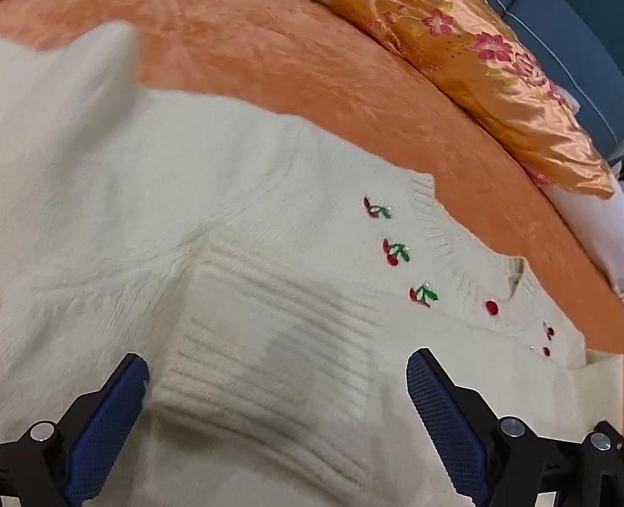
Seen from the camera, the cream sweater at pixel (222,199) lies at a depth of 16.2 cm.
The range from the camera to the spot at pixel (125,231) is 12.6 cm.
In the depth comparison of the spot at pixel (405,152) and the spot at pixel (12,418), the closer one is the spot at pixel (12,418).
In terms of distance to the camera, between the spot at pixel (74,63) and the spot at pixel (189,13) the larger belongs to the spot at pixel (189,13).
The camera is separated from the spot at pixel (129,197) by 13.5 cm.
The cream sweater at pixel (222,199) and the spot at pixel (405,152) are 22.7 cm apart.
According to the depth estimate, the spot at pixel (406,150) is 33.3 cm from the camera.
